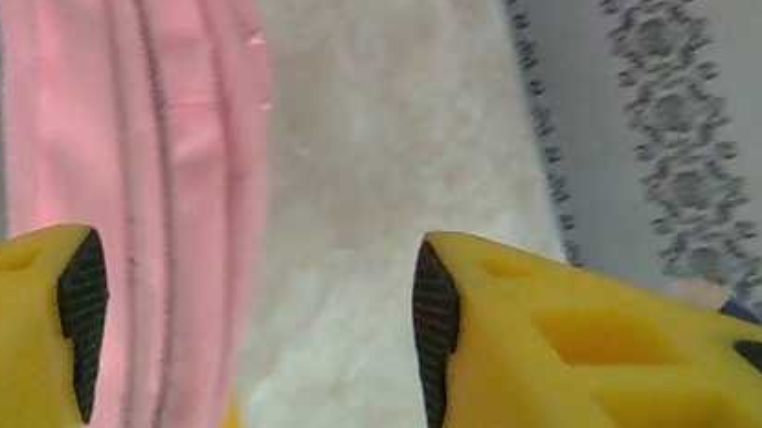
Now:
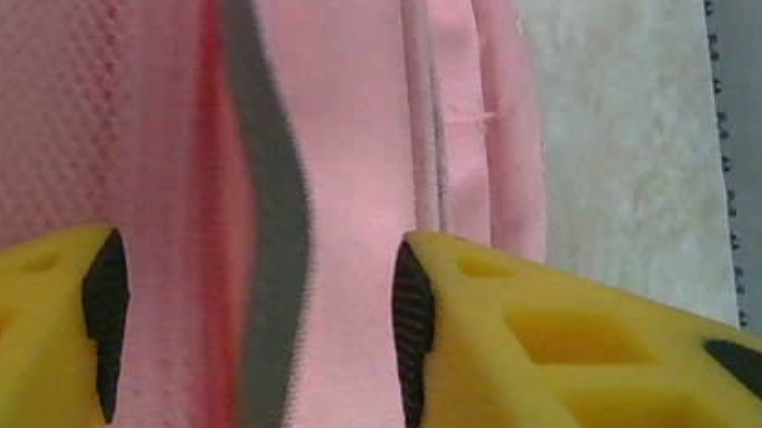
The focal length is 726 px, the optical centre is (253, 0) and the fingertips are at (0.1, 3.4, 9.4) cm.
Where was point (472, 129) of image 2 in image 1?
[205, 108]
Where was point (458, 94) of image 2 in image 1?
[190, 83]
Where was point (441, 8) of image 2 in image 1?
[173, 21]
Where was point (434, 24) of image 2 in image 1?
[165, 34]
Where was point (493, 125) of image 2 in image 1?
[223, 104]
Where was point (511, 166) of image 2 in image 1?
[233, 133]
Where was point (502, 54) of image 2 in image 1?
[227, 52]
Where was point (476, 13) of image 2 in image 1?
[207, 24]
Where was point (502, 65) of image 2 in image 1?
[227, 60]
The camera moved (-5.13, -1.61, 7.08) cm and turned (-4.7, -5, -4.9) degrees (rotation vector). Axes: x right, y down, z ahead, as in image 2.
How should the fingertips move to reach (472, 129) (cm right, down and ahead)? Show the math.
Same point in image 1: (205, 108)
Lens distortion: small
Without the rotation = (205, 108) rotated by (4.7, 5, 4.9) degrees = (262, 46)
Shift in x = 262 - 472 = -210 px
Pixels from centre = 262 - 253 = 9 px
Depth = (focal length * move right - pixels from centre * move ahead) / shift = (726 * (-5.13) - 9 * 7.08) / (-210) = (-3724.38 - 63.72) / (-210) = -3788.1 / (-210) = 18.0 cm
Right of the camera = (x - centre x) * depth / focal length = (472 - 253) * 18.0 / 726 = 5.4 cm
Down from the camera = (y - centre y) * depth / focal length = (129 - 0) * 18.0 / 726 = 3.2 cm
From the fingertips = (right, down, depth) - fingertips = (5.4, 3.2, 18.0) - (0.1, 3.4, 9.4) = (5.3, -0.2, 8.6) cm
Between the fingers? no
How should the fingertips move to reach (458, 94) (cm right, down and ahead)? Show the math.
Same point in image 1: (190, 83)
Lens distortion: small
Without the rotation = (190, 83) rotated by (4.7, 5, 4.9) degrees = (249, 20)
Shift in x = 249 - 458 = -209 px
Pixels from centre = 249 - 253 = -4 px
Depth = (focal length * move right - pixels from centre * move ahead) / shift = (726 * (-5.13) - (-4) * 7.08) / (-209) = (-3724.38 - (-28.32)) / (-209) = -3696.06 / (-209) = 17.7 cm
Right of the camera = (x - centre x) * depth / focal length = (458 - 253) * 17.7 / 726 = 5.0 cm
Down from the camera = (y - centre y) * depth / focal length = (94 - 0) * 17.7 / 726 = 2.3 cm
From the fingertips = (right, down, depth) - fingertips = (5.0, 2.3, 17.7) - (0.1, 3.4, 9.4) = (4.9, -1.1, 8.3) cm
Between the fingers? no
